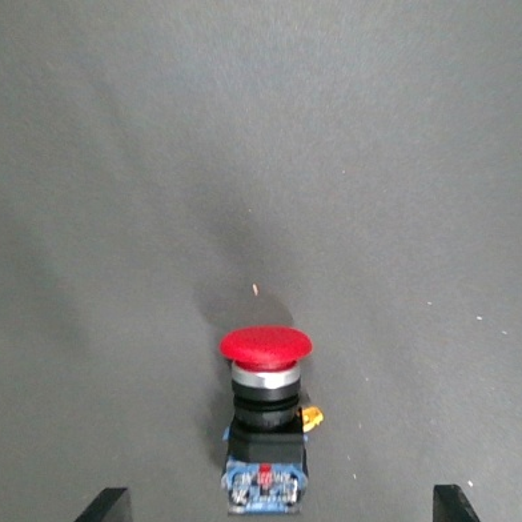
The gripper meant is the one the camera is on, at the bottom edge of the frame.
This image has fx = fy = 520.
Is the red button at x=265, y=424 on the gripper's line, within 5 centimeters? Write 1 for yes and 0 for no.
1
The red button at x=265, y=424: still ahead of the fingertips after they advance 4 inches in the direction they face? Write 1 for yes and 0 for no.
0
